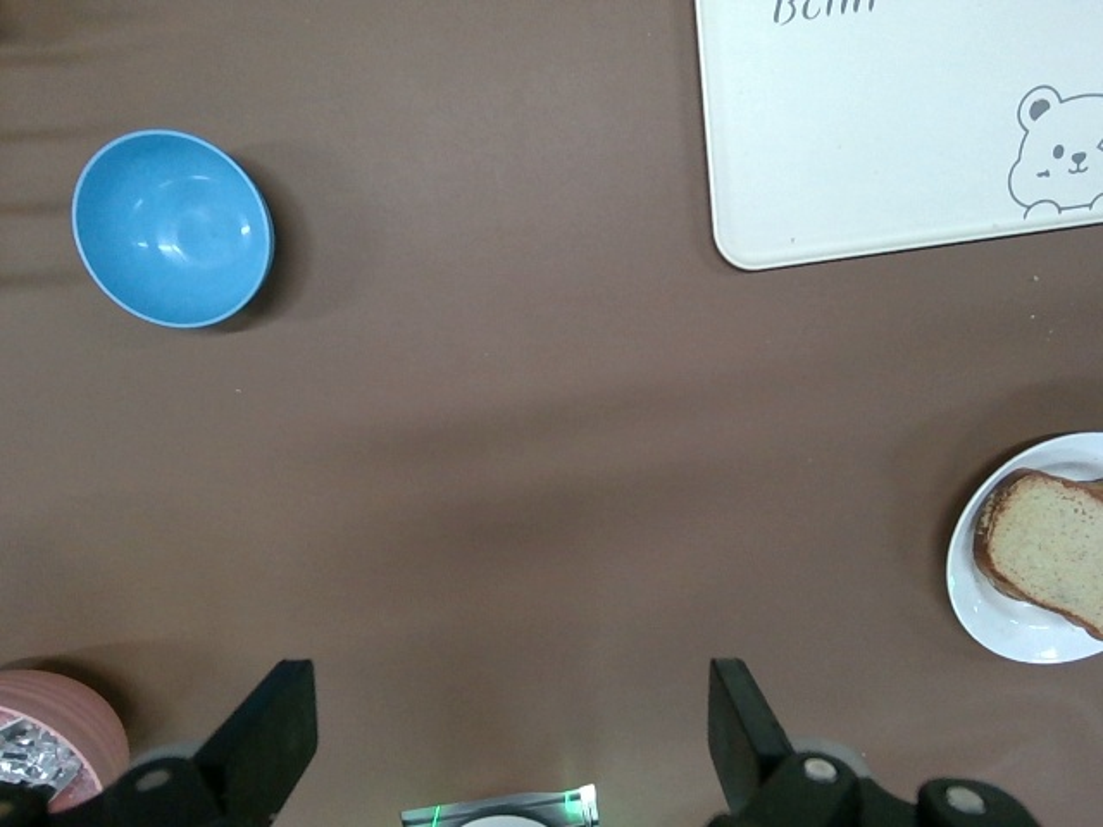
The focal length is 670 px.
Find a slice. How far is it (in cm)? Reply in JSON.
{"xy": [1048, 550], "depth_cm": 55.3}
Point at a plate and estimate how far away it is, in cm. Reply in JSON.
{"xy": [1017, 629], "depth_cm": 61.2}
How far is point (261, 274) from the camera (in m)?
0.484
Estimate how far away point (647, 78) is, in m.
0.506
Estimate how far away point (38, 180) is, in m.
0.502
